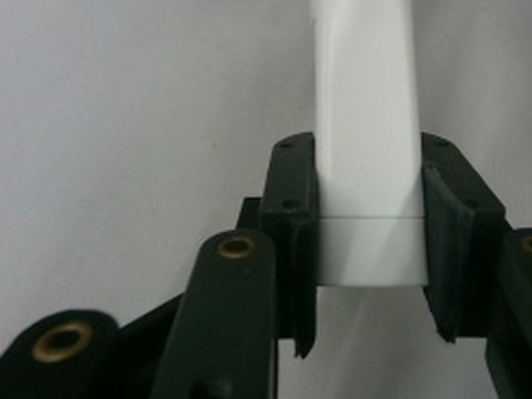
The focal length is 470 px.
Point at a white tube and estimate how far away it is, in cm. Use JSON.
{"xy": [368, 126], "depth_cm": 7.8}
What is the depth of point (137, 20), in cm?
18.7
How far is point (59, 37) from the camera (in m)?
0.19
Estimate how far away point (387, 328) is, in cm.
12.3
